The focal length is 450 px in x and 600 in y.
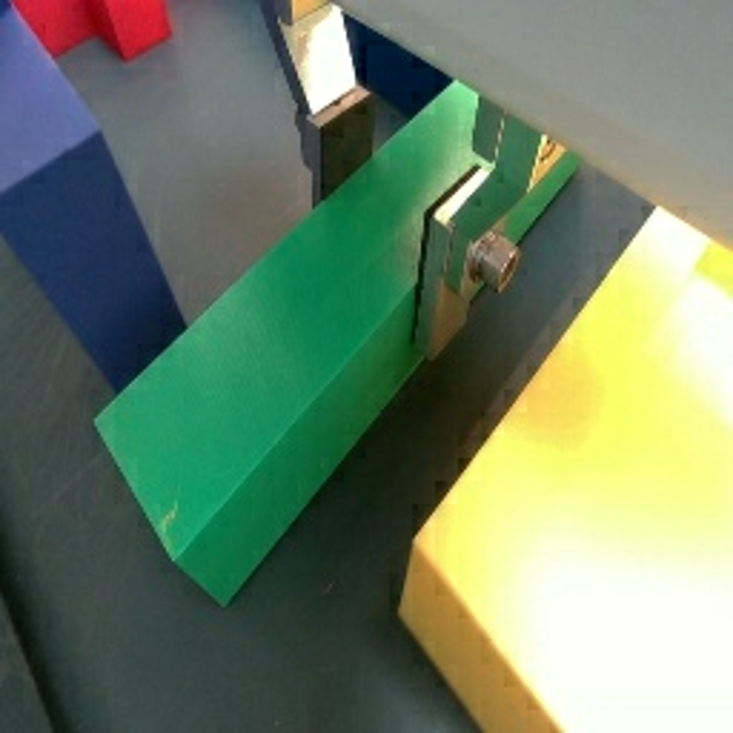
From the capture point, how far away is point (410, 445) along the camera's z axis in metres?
0.15

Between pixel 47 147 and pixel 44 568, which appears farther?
pixel 44 568

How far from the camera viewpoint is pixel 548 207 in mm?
192

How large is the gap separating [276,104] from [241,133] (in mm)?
23

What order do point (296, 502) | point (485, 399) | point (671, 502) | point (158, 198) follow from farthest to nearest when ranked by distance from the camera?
point (158, 198) > point (485, 399) > point (296, 502) > point (671, 502)

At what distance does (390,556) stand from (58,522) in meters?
0.10

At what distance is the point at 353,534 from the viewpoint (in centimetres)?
13.6

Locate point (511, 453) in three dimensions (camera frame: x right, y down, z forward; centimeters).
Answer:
(3.0, 1.2, 8.7)

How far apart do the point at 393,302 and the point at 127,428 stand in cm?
7.0

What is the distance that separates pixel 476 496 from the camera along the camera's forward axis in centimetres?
8.4

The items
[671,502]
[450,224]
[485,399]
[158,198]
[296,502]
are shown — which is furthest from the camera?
[158,198]

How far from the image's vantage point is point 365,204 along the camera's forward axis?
5.25 inches

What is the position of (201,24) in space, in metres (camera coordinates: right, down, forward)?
(-0.091, -0.151, 0.258)

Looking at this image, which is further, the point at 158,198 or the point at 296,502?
the point at 158,198

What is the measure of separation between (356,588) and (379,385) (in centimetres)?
4.5

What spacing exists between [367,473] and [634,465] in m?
0.08

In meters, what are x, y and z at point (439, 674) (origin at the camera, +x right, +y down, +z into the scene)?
(0.022, 0.061, 0.119)

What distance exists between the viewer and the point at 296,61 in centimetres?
11.9

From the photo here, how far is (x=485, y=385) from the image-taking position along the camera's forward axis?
0.16 meters

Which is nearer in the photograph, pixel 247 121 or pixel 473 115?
pixel 473 115

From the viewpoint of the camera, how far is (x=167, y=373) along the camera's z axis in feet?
0.36

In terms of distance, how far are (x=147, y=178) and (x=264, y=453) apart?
150mm

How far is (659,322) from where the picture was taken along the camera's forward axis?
10.0 centimetres
